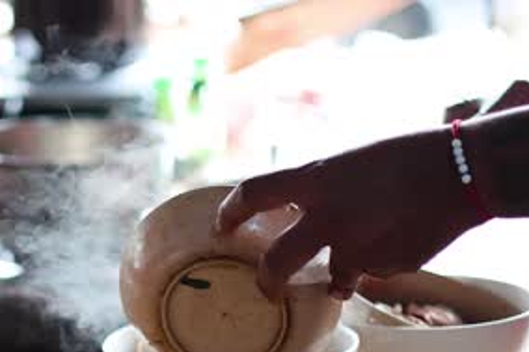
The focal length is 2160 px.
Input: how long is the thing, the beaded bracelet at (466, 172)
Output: 0.07 m
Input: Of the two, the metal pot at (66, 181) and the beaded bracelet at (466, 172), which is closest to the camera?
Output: the beaded bracelet
